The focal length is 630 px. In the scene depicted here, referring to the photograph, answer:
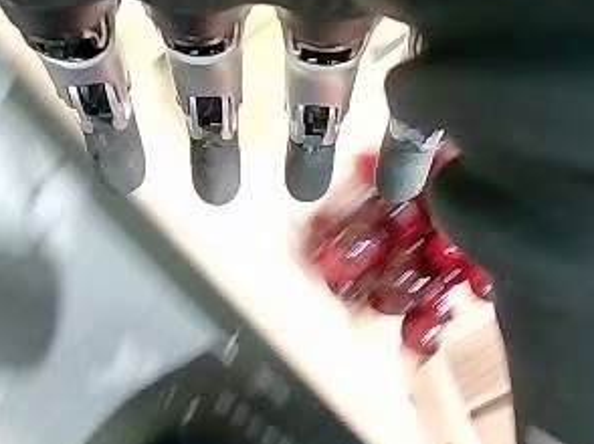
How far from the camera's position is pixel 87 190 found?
0.69 m

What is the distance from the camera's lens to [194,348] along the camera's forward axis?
752 mm

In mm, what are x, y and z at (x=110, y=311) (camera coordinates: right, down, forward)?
(-212, 101, 698)

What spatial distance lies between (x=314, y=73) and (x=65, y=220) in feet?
1.93

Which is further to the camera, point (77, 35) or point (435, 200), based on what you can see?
point (77, 35)

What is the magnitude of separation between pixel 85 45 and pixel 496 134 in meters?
0.09

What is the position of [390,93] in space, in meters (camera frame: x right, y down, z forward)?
(0.010, -0.013, 0.070)

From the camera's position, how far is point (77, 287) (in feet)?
2.23

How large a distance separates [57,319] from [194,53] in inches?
23.69

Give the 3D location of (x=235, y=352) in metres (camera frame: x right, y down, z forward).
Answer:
(-0.079, 0.165, 0.782)

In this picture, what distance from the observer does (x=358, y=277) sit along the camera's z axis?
1.158ft

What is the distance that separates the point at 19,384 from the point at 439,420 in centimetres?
47.1

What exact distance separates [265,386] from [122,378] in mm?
193

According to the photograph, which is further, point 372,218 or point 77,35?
point 372,218

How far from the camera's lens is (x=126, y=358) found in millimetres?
706

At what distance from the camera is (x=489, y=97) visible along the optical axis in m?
0.06

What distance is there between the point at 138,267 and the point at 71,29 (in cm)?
63.3

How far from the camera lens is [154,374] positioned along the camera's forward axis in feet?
2.38

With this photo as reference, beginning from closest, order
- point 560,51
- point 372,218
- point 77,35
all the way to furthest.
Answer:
point 560,51, point 77,35, point 372,218

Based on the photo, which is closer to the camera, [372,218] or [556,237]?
[556,237]

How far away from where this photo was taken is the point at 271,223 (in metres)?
0.34

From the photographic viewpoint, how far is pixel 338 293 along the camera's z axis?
0.36 meters

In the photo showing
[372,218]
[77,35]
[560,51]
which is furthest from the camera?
[372,218]
